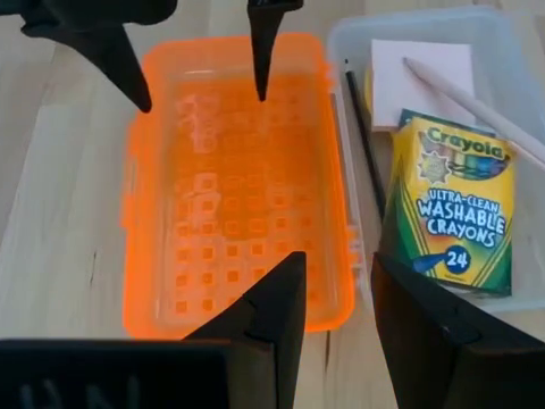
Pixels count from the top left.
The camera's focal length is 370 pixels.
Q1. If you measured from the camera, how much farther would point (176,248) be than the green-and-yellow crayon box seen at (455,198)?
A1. Point (176,248) is more remote from the camera than the green-and-yellow crayon box seen at (455,198) by 0.051 meters.

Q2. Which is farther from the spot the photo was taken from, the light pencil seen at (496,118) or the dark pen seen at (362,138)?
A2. Of the light pencil seen at (496,118) and the dark pen seen at (362,138), the one with the larger depth is the dark pen.

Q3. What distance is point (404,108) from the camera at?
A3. Along the camera's viewing axis, point (404,108) is 0.236 meters out.

